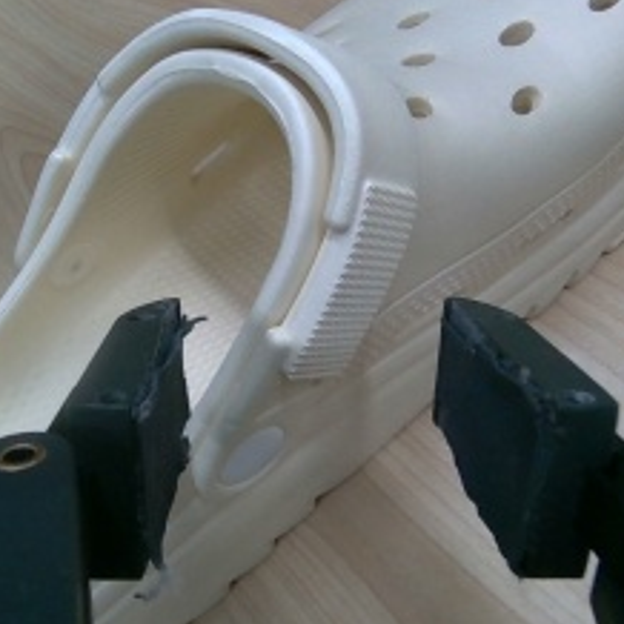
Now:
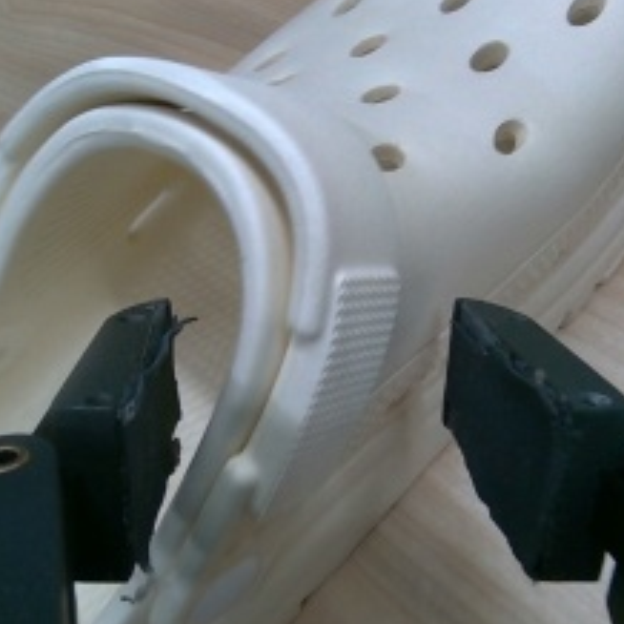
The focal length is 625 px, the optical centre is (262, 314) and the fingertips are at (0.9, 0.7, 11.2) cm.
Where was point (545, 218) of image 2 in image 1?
[553, 177]
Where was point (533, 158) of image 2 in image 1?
[546, 120]
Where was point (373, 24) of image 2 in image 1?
[420, 2]
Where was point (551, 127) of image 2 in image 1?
[564, 96]
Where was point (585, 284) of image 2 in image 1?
[592, 248]
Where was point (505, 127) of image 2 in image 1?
[523, 92]
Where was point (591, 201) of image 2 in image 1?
[598, 168]
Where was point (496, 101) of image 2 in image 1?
[518, 71]
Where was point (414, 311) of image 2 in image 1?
[427, 238]
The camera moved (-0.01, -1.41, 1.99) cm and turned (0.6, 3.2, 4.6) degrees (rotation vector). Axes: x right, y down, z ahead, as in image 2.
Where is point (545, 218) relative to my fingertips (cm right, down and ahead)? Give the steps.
In image 1: (553, 177)
Lens distortion: small
With the camera's turn undone = (553, 177) rotated by (-0.6, -3.2, -4.6) degrees = (500, 166)
Parallax in y = 166 - 218 = -52 px
Pixels from centre = 166 - 314 = -148 px
Depth = (focal length * move down - pixels from centre * move ahead) / parallax = (625 * (-1.41) - (-148) * 1.99) / (-52) = (-881.25 - (-294.52)) / (-52) = -586.73 / (-52) = 11.3 cm
Right of the camera = (x - centre x) * depth / focal length = (545 - 262) * 11.3 / 625 = 5.1 cm
Down from the camera = (y - centre y) * depth / focal length = (218 - 314) * 11.3 / 625 = -1.7 cm
Offset = (right, down, depth) - fingertips = (5.1, -1.7, 11.3) - (0.9, 0.7, 11.2) = (4.2, -2.4, 0.1) cm
Between the fingers? no
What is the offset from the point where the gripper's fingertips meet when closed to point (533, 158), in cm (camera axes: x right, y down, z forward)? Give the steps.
In image 1: (546, 120)
Lens distortion: small
With the camera's turn undone = (546, 120) rotated by (-0.6, -3.2, -4.6) degrees = (488, 111)
Parallax in y = 111 - 158 = -47 px
Pixels from centre = 111 - 314 = -203 px
Depth = (focal length * move down - pixels from centre * move ahead) / parallax = (625 * (-1.41) - (-203) * 1.99) / (-47) = (-881.25 - (-403.97)) / (-47) = -477.28 / (-47) = 10.2 cm
Right of the camera = (x - centre x) * depth / focal length = (533 - 262) * 10.2 / 625 = 4.4 cm
Down from the camera = (y - centre y) * depth / focal length = (158 - 314) * 10.2 / 625 = -2.5 cm
Offset = (right, down, depth) - fingertips = (4.4, -2.5, 10.2) - (0.9, 0.7, 11.2) = (3.5, -3.2, -1.0) cm
Between the fingers? no
